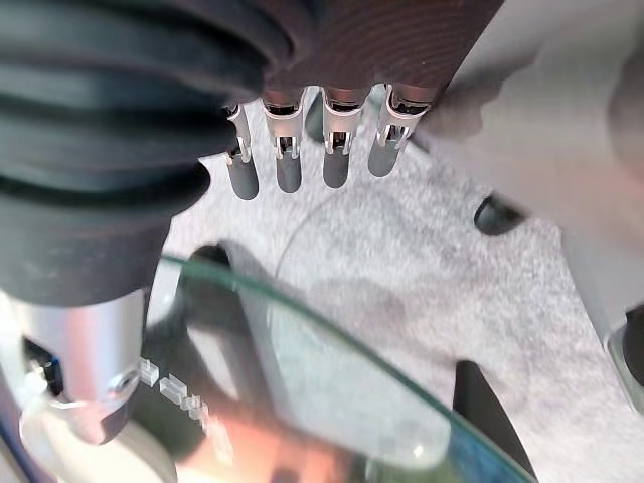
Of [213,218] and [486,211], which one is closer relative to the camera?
[486,211]

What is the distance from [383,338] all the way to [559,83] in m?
0.691

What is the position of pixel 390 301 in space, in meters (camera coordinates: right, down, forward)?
(0.175, 0.090, 0.667)

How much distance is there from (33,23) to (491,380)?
0.865 metres

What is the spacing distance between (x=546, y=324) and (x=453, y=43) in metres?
0.717

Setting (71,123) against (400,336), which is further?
(400,336)

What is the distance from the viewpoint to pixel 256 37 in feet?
0.172

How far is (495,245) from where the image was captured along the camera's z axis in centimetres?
55.7

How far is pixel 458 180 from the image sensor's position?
1.699ft

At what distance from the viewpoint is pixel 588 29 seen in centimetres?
7.8

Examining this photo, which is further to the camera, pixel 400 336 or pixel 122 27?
pixel 400 336

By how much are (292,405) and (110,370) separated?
271mm

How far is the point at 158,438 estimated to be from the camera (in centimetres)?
33.5

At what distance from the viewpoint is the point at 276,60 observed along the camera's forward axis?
0.200ft

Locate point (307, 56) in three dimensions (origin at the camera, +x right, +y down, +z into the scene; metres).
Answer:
(0.000, -0.042, 0.066)

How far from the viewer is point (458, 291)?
0.618 m

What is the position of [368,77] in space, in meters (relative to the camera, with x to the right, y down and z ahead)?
(0.014, -0.043, 0.075)

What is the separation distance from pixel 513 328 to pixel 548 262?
0.155 metres

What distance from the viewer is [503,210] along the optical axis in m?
0.499

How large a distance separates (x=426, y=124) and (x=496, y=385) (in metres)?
0.773

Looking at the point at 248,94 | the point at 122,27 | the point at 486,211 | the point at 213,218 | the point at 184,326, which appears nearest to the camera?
the point at 122,27

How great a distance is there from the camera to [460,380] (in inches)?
25.73

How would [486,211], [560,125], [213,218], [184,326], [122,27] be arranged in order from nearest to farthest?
[122,27] < [560,125] < [184,326] < [486,211] < [213,218]
